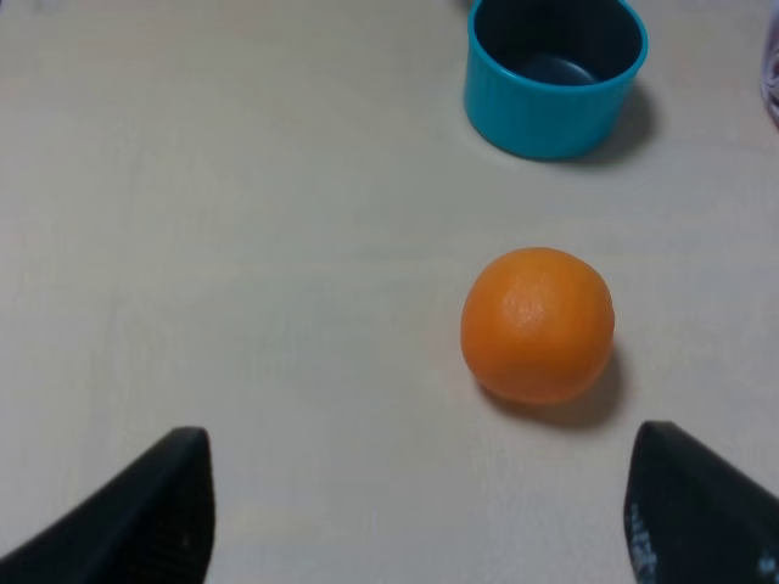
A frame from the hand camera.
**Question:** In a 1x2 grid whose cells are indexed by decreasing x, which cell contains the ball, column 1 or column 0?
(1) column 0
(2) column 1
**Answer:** (1)

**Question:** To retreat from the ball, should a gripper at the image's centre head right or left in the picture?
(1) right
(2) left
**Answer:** (2)

